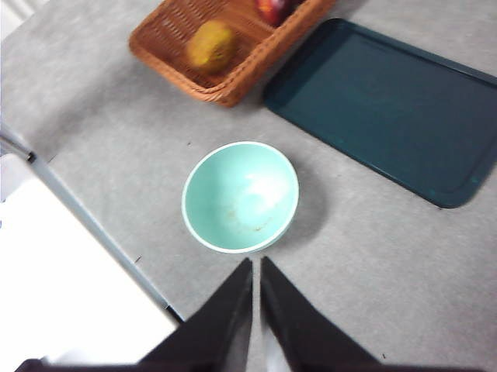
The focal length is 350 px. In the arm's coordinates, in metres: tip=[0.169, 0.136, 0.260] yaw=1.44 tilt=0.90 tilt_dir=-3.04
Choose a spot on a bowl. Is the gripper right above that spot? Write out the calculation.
Bowl: pixel (241, 196)
Going straight down, the gripper lands at: (324, 335)
Error right in the picture ≈ -0.081 m
Error up in the picture ≈ 0.148 m
Picture right, in the arm's axes = (cos(yaw), sin(yaw)) = (cos(1.44), sin(1.44)) = (0.130, 0.991)
Picture up, in the arm's axes = (-sin(yaw), cos(yaw)) = (-0.991, 0.130)
Move = error right · picture right + error up · picture up = -0.081 · (0.130, 0.991) + 0.148 · (-0.991, 0.130) = (-0.157, -0.061) m
Target = tip + move = (0.169, 0.136) + (-0.157, -0.061) = (0.012, 0.075) m
Distance to move = √((-0.157)² + (-0.061)²) = 0.168 m
Lined up (within 0.02 m)? 0.168 ≥ 0.02, so no
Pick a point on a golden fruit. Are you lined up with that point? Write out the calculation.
Golden fruit: pixel (210, 45)
Going straight down, the gripper lands at: (324, 335)
Error right in the picture ≈ -0.106 m
Error up in the picture ≈ 0.329 m
Picture right, in the arm's axes = (cos(yaw), sin(yaw)) = (cos(1.44), sin(1.44)) = (0.130, 0.991)
Picture up, in the arm's axes = (-sin(yaw), cos(yaw)) = (-0.991, 0.130)
Move = error right · picture right + error up · picture up = -0.106 · (0.130, 0.991) + 0.329 · (-0.991, 0.130) = (-0.340, -0.062) m
Target = tip + move = (0.169, 0.136) + (-0.340, -0.062) = (-0.171, 0.074) m
Distance to move = √((-0.340)² + (-0.062)²) = 0.346 m
Lined up (within 0.02 m)? 0.346 ≥ 0.02, so no
